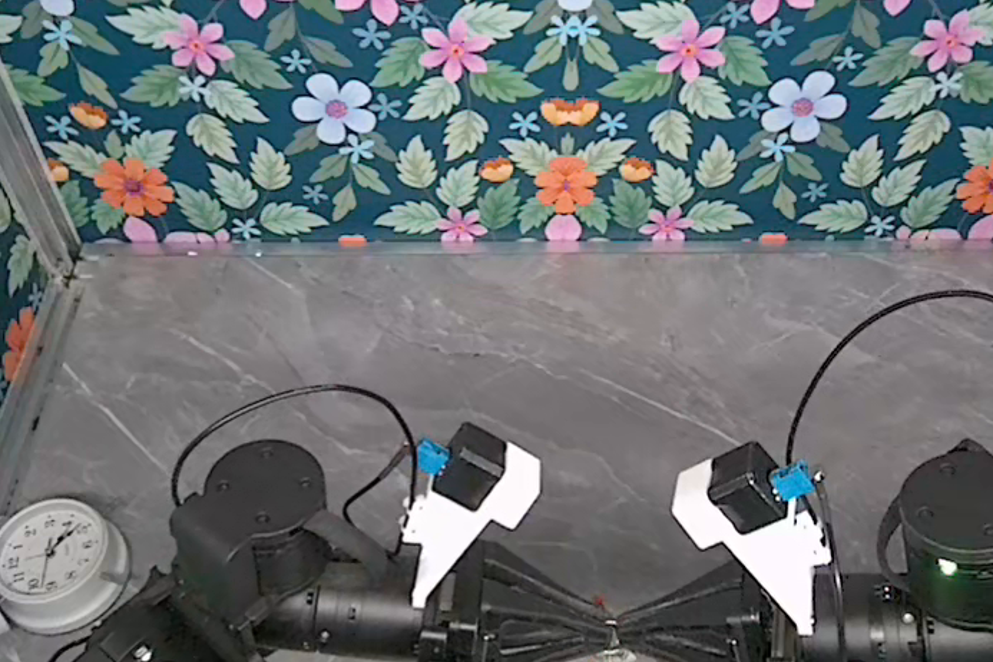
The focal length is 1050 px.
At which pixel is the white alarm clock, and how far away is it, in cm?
(46, 565), 92.8 cm
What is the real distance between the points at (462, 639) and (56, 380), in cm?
77.7
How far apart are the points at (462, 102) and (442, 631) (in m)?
0.726
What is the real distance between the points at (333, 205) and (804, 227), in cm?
55.7
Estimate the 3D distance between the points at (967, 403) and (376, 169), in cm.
68.8
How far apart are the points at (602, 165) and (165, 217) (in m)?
0.515
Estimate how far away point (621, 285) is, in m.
1.214
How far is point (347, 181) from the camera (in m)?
1.195
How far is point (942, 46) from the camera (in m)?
1.066
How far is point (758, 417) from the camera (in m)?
1.087
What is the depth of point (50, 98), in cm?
110.6
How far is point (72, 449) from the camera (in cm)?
106.2
